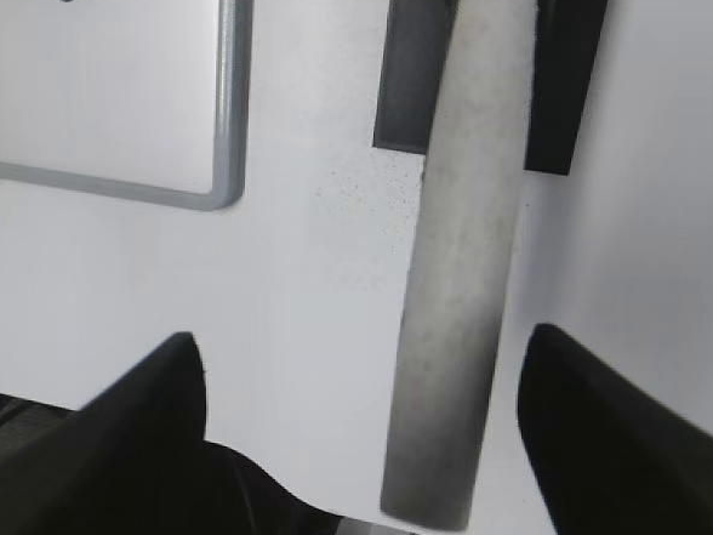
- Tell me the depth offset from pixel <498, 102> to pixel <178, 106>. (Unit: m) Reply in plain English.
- The depth of pixel <178, 106> minus the depth of pixel <498, 102> comes out to 0.152 meters.
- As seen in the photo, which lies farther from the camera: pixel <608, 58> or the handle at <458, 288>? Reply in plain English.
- Of pixel <608, 58> and the handle at <458, 288>, the one with the larger depth is pixel <608, 58>.
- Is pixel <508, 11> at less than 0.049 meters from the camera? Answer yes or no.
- No
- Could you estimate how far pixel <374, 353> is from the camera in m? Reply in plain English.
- The depth of pixel <374, 353> is 0.276 meters.
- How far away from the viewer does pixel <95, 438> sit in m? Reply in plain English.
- The distance between the lens and pixel <95, 438> is 0.082 meters.
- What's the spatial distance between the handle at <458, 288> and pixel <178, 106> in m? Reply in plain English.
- The Euclidean distance from the handle at <458, 288> to pixel <178, 106> measures 0.187 meters.
